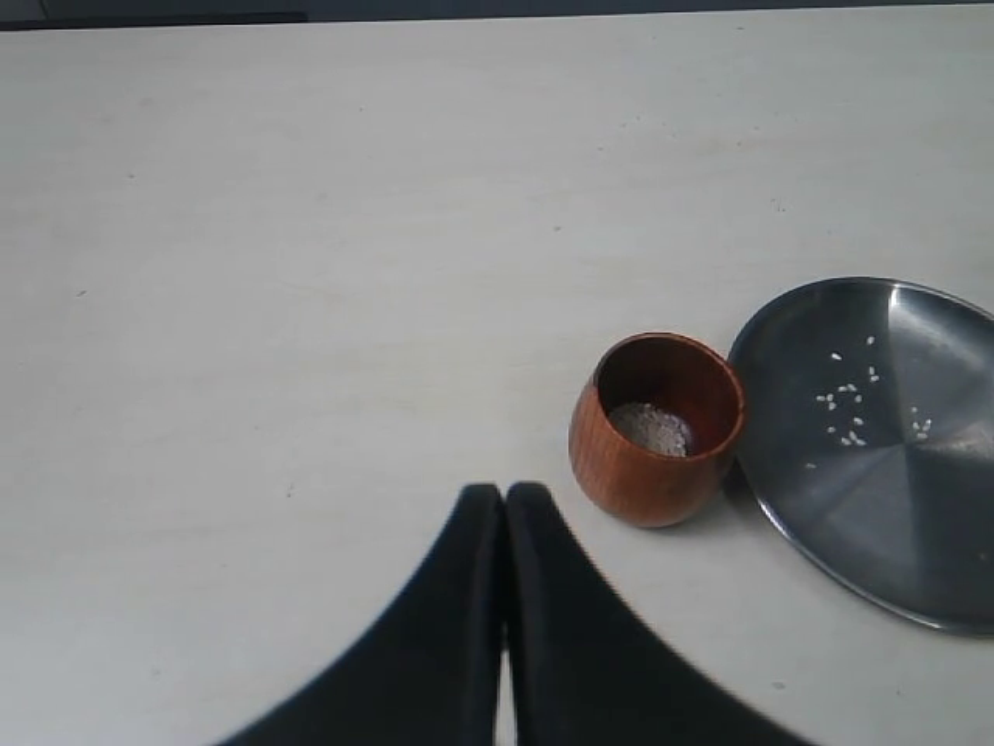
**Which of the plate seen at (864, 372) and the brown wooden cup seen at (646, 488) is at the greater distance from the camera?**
plate

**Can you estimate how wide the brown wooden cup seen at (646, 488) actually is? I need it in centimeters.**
7.0

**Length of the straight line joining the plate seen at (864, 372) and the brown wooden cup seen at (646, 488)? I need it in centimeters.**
18.4

